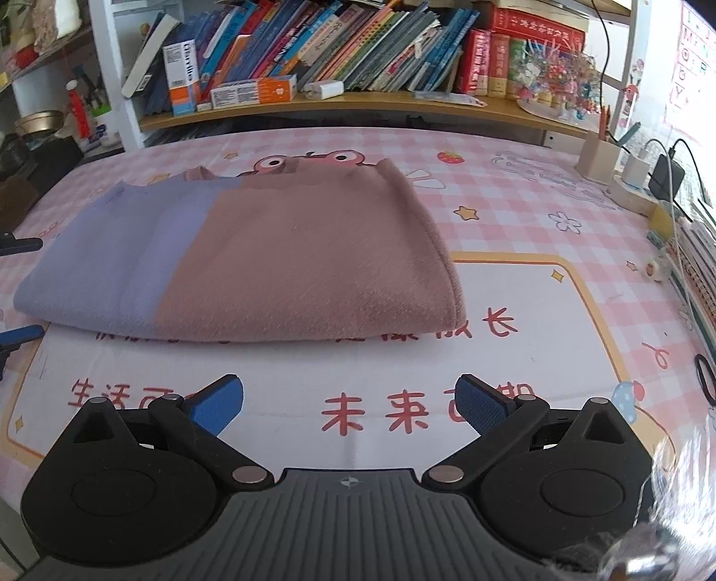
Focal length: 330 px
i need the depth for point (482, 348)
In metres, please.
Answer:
about 0.209 metres
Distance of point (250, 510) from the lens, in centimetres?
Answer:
about 4.6 centimetres
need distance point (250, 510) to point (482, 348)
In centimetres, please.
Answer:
about 19.5 centimetres
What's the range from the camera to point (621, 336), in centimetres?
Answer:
about 20.6 centimetres
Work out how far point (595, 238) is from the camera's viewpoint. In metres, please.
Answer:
about 0.293 metres
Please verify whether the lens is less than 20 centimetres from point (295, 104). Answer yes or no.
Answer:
no
